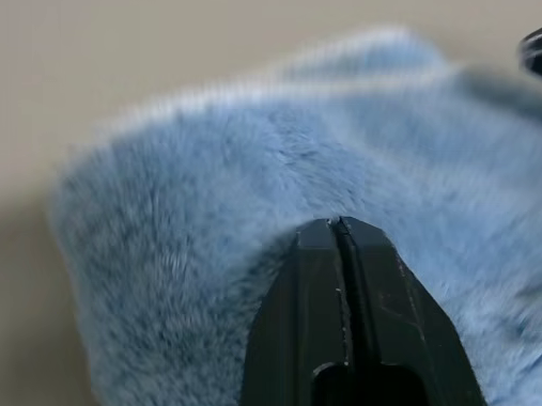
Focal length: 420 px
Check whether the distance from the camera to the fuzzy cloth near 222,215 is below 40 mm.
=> no
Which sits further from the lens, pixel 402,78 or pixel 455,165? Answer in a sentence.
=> I'd go with pixel 402,78.
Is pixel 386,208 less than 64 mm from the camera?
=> no
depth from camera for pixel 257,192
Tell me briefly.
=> Around 96 mm.
